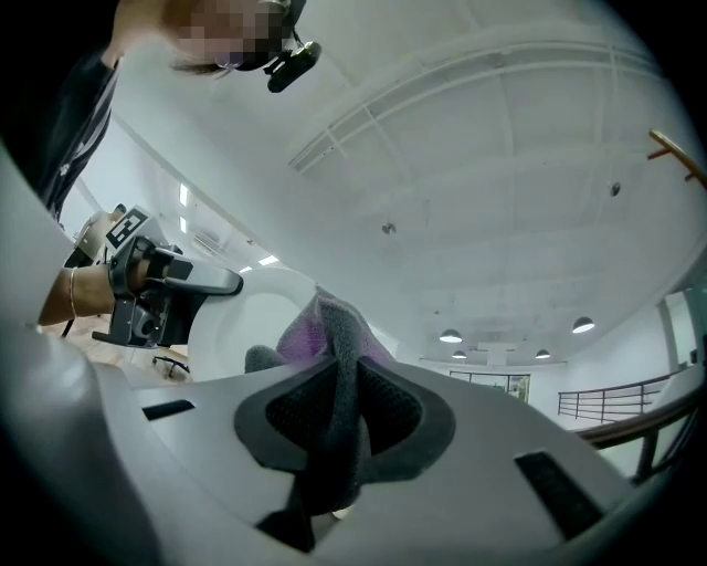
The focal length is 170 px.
[INFO] direct distance point (473, 238)–point (424, 223) (feet): 3.2
[INFO] Euclidean distance point (457, 250) to point (414, 217) (feet): 3.9
[INFO] distance from camera to point (491, 274) (feet): 10.3
[INFO] point (320, 226) depth (from camera) (feet): 8.8
[INFO] 3D dist point (491, 274) to point (322, 208) (feet): 12.7
[INFO] point (414, 217) depth (feet): 9.0
